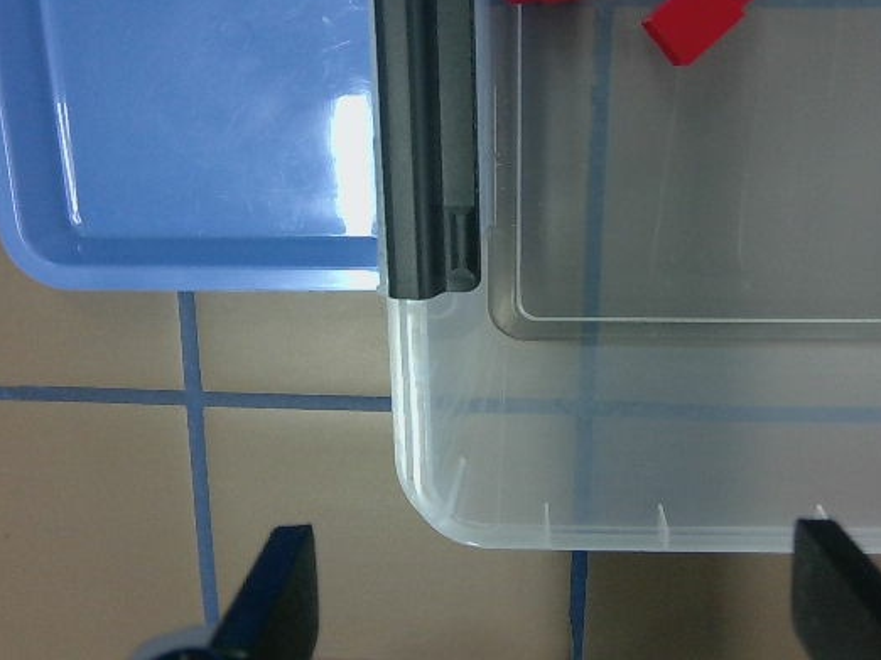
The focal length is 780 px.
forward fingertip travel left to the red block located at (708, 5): 23.6cm
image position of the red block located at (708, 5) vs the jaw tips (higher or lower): higher
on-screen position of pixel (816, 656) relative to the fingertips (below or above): below
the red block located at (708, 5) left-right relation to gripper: right
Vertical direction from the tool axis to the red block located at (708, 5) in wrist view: up
